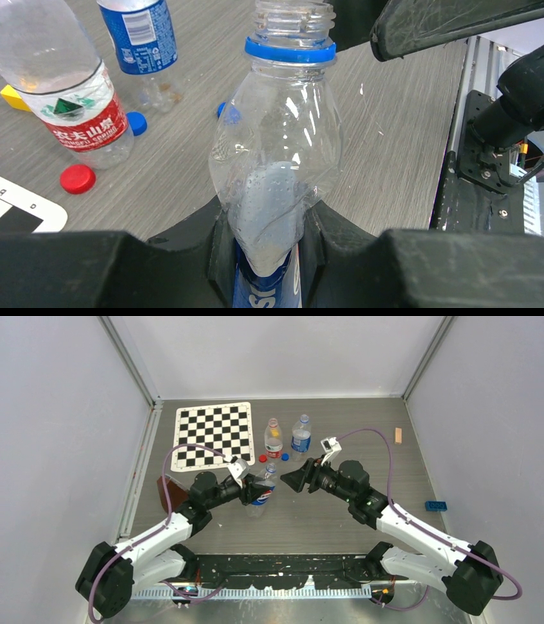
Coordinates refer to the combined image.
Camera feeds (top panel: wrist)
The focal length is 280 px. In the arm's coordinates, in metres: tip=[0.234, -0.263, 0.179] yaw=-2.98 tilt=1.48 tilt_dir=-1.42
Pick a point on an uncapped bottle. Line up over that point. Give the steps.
Uncapped bottle: at (282, 142)
Where the gripper would land: (265, 188)
Error right in the image ≈ -0.002 m
Error up in the image ≈ -0.016 m (as if seen from straight overhead; perspective puts the point's pixel above the landing spot)
Image right, in the arm's axes = (cos(yaw), sin(yaw)) = (cos(-2.98), sin(-2.98)) = (-0.987, -0.161)
Image up, in the arm's axes = (-sin(yaw), cos(yaw)) = (0.161, -0.987)
Move = error right × image right + error up × image up = -0.002 × (-0.987, -0.161) + (-0.016) × (0.161, -0.987) = (-0.001, 0.016) m
Target = tip + move = (0.234, -0.263) + (-0.001, 0.016) = (0.233, -0.247) m
Distance to move = √((-0.001)² + 0.016²) = 0.016 m
Lined up to begin with (within 0.02 m)? 0.016 < 0.02, so yes
